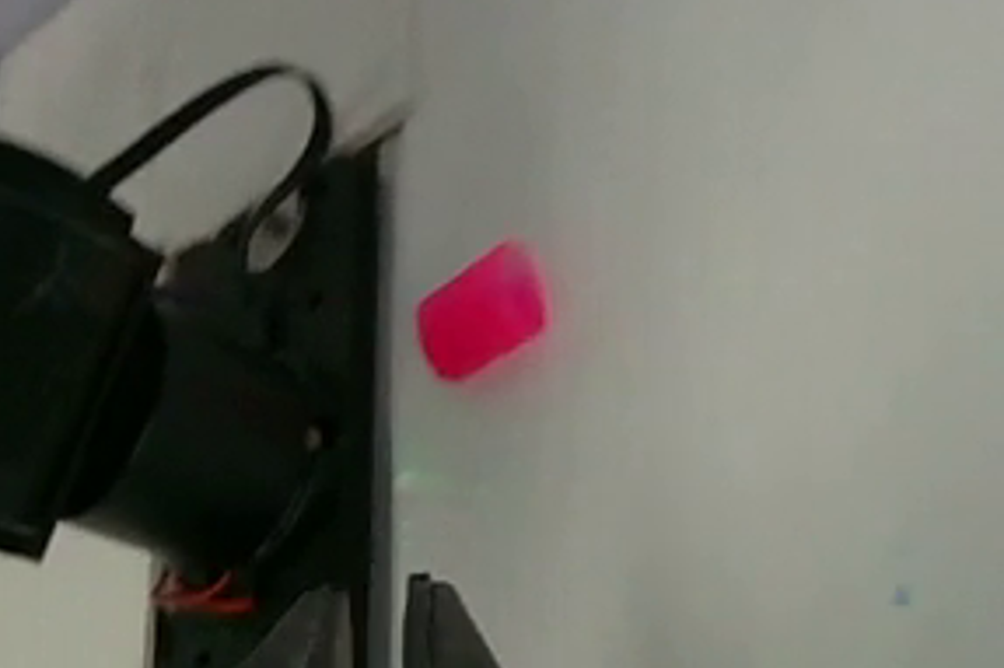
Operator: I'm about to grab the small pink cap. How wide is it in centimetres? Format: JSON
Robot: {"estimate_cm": 2.3}
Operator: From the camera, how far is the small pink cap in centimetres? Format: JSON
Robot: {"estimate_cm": 34.5}
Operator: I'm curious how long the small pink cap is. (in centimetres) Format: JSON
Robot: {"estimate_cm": 3.5}
